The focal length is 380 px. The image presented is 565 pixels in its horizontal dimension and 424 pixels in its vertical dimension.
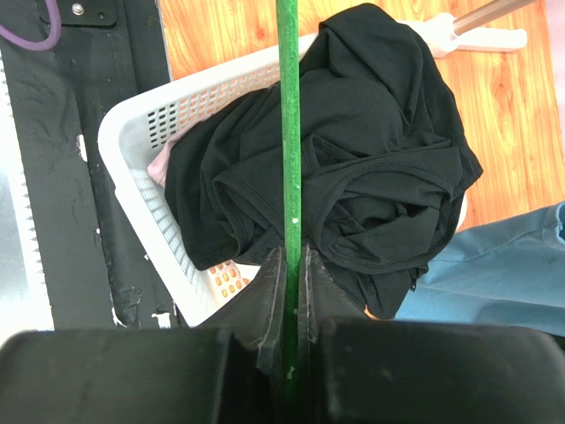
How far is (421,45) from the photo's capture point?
0.397 m

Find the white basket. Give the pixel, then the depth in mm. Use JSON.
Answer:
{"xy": [140, 133], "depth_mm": 353}

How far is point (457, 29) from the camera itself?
0.536 meters

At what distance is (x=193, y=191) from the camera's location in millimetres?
386

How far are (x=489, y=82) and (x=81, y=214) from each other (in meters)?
0.648

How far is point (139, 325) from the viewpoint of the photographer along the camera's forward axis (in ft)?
1.335

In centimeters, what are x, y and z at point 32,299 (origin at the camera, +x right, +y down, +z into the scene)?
(-24.1, 8.4, 36.8)

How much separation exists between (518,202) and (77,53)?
0.695 m

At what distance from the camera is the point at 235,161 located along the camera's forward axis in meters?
0.372

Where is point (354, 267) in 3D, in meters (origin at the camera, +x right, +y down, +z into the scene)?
(0.068, 0.051, 0.354)

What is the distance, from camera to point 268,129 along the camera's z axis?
0.361 m

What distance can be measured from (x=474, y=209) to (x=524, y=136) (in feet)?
0.613

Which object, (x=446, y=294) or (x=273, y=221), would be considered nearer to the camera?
(x=273, y=221)

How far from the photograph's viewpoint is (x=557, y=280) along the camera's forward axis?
0.359m

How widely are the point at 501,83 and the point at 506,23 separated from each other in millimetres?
111

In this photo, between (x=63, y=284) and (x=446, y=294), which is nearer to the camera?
(x=63, y=284)

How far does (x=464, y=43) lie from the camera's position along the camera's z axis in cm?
58.8

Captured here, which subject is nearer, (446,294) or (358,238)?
(358,238)
